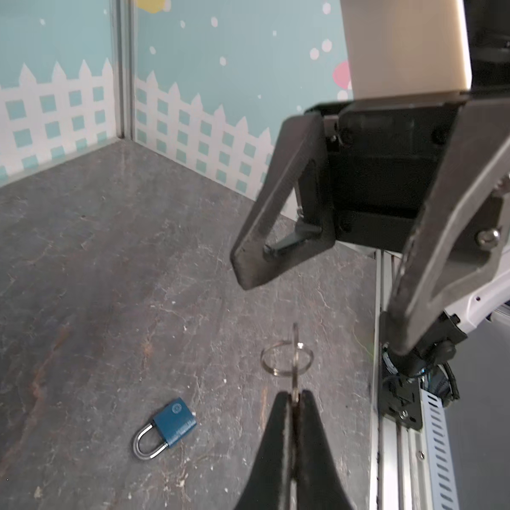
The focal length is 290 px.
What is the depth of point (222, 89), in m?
0.649
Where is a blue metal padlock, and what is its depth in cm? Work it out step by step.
Position in the image: (174, 422)
Endpoints: (151, 419), (173, 445)
Size in pixels = sqrt((173 - 151)^2 + (445 - 419)^2) = 34 px
Physical size ≈ 3.6 cm
Distance = focal length * physical size / size in pixels = 290 * 3.6 / 34 = 30.7 cm
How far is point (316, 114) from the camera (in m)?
0.131
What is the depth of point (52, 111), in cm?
57.1
